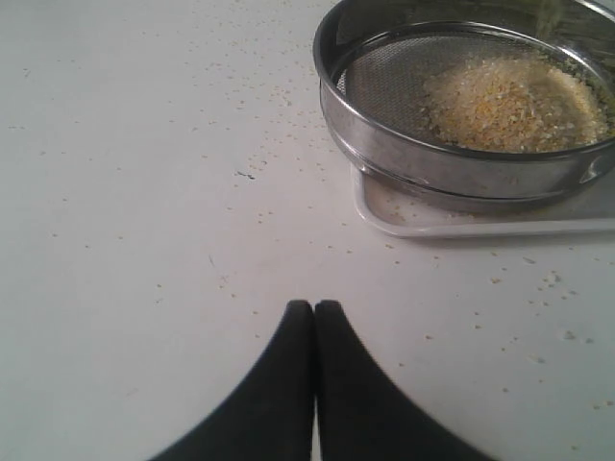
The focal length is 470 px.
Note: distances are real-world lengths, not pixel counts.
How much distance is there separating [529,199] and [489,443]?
0.127 metres

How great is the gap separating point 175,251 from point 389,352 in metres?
0.136

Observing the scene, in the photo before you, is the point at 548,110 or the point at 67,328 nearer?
the point at 67,328

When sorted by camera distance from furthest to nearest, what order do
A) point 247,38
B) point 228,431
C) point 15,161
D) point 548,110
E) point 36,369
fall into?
point 247,38, point 15,161, point 548,110, point 36,369, point 228,431

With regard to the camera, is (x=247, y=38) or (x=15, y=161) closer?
(x=15, y=161)

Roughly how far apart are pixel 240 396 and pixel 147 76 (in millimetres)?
387

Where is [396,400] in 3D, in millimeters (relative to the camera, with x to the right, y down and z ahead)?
(14, 30, 74)

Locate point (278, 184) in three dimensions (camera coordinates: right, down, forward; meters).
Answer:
(-0.018, -0.016, 0.311)

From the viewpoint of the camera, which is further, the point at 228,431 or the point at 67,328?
the point at 67,328

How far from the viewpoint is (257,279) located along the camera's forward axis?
10.33 inches

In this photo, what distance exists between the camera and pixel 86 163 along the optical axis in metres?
0.342

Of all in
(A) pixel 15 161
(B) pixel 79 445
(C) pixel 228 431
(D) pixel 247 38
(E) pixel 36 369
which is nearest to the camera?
(C) pixel 228 431

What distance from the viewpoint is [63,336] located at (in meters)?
0.249

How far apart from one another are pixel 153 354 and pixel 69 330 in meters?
0.051

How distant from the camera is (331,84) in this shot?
27.2cm

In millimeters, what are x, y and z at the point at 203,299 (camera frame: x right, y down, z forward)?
(-56, 49, 257)

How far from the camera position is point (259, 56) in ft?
1.362

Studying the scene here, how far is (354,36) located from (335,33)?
2.8 centimetres

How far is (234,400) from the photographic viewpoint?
2.93 inches

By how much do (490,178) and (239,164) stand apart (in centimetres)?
16.4

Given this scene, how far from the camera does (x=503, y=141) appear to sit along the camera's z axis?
0.286 metres

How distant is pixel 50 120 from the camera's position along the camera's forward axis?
15.00 inches

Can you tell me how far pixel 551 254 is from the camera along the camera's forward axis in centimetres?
25.7
